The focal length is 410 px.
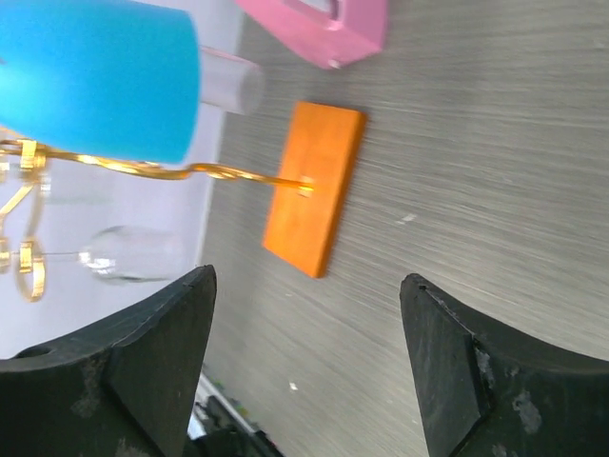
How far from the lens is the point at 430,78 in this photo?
0.429 m

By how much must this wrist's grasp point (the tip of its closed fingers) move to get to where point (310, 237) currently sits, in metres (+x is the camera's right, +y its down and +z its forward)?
(0.008, -0.006, 0.381)

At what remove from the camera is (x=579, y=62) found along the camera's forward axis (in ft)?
1.069

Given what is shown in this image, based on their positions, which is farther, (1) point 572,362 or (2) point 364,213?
(2) point 364,213

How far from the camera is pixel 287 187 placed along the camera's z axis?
1.722ft

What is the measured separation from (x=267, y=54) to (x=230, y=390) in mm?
552

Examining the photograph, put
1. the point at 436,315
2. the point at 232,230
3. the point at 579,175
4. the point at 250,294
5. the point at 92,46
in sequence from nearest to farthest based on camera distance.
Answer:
the point at 436,315 < the point at 92,46 < the point at 579,175 < the point at 250,294 < the point at 232,230

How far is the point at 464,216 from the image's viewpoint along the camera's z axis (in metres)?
0.395

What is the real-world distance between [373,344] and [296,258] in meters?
0.152

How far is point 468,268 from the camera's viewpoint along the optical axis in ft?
1.282

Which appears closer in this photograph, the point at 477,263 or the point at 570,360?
the point at 570,360

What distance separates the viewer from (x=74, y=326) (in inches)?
29.86

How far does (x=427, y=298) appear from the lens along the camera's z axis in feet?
0.366

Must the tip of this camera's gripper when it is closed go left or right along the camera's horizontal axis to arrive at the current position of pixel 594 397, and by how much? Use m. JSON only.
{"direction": "right", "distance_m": 0.034}

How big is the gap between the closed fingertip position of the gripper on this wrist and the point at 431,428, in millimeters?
64

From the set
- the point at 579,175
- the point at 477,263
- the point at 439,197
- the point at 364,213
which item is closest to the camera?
the point at 579,175

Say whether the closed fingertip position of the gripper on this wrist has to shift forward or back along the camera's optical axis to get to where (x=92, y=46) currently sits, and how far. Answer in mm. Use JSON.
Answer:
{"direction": "forward", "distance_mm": 30}

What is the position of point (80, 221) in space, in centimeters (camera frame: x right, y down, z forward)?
(-38.6, -1.2, 71.4)

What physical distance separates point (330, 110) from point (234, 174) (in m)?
0.144

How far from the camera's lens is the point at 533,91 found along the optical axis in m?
0.351

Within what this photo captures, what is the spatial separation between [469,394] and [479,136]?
35.4 cm

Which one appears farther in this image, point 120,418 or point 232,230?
point 232,230

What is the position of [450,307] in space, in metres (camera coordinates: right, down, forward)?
(0.037, 0.020, 0.102)

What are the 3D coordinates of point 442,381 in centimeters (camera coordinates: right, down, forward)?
(3.4, 3.7, 9.9)

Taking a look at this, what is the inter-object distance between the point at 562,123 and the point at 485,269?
0.141 meters

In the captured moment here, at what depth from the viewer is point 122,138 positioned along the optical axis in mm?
204

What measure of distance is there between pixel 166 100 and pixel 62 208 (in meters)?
0.598
